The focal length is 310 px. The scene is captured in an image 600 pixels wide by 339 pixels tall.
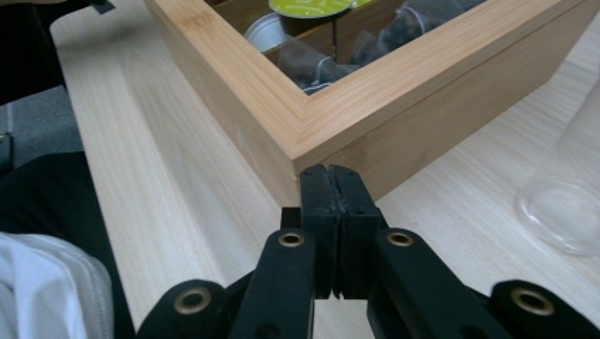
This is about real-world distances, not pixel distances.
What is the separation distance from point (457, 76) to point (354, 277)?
0.369ft

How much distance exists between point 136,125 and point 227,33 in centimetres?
14.2

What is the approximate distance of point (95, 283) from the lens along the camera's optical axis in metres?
0.208

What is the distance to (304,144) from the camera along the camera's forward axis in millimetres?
115

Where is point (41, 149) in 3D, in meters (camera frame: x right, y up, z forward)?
(-1.019, 0.080, 1.206)

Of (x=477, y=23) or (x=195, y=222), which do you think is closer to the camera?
(x=477, y=23)

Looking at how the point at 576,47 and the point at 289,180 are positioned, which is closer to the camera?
the point at 289,180

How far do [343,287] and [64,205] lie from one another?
0.326m

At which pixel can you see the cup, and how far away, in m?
(565, 184), 0.155 m

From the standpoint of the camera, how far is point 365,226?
7.5 cm

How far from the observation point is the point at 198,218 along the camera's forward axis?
0.659 feet

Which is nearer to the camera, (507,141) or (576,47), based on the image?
(507,141)

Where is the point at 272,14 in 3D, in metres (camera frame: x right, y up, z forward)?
(-0.019, 0.107, 0.212)

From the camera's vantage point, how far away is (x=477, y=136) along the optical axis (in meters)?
0.215

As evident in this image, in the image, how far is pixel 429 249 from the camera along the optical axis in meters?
0.067

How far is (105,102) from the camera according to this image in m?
0.279

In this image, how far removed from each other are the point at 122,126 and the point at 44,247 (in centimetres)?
10.6

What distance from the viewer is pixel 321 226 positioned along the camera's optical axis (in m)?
0.076
